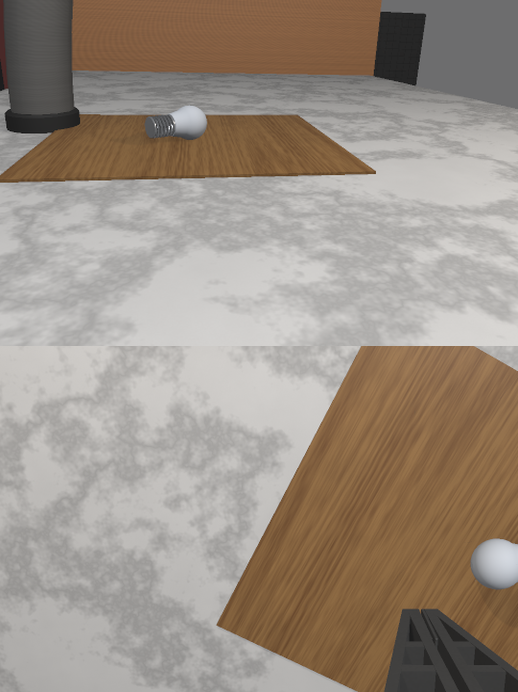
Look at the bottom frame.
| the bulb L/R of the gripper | right |
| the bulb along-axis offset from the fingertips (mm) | 238 |
